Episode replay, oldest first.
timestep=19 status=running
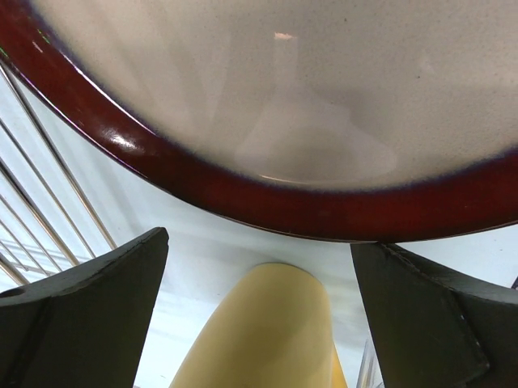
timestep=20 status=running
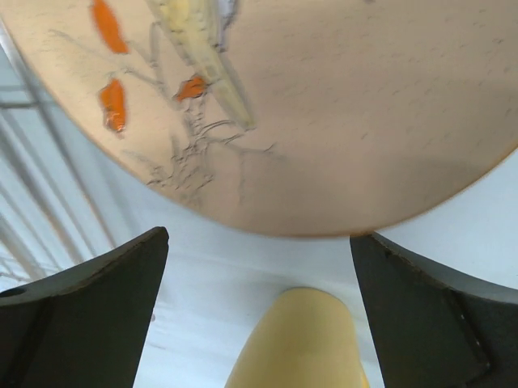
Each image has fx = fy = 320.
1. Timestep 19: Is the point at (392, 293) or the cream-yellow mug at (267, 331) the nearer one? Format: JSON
{"result": "point at (392, 293)"}
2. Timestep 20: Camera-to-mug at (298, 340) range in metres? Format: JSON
{"result_m": 0.177}
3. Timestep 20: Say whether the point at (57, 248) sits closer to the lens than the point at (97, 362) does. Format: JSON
{"result": false}
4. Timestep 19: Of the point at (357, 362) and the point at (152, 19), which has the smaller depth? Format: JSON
{"result": "point at (152, 19)"}
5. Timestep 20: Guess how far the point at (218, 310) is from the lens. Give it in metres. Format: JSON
{"result_m": 0.264}
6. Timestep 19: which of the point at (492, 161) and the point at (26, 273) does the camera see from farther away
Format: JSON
{"result": "point at (26, 273)"}
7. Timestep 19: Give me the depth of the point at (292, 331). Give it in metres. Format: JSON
{"result_m": 0.156}
